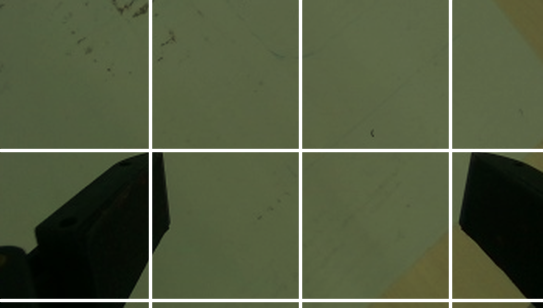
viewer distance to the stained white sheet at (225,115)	284mm.
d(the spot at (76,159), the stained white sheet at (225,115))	123mm.
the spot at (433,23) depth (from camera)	304mm.
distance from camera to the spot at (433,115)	298mm.
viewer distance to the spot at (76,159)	274mm.
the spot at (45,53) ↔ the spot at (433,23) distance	337mm.
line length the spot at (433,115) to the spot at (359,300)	174mm.
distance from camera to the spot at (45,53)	276mm.
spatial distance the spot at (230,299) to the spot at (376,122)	192mm.
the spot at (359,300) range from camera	283mm.
